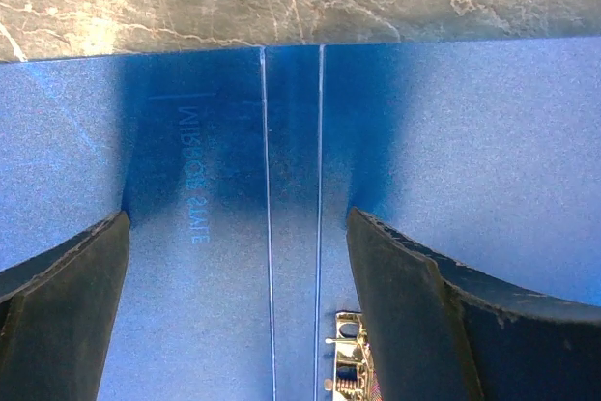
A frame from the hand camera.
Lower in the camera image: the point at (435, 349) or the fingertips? the point at (435, 349)
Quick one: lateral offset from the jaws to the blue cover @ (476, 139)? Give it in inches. 3.2 inches to the right
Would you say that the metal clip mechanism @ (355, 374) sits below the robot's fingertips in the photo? yes
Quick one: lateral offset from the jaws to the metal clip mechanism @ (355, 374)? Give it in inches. 1.9 inches to the right
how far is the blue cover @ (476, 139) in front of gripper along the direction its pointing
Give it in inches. 0.7 inches
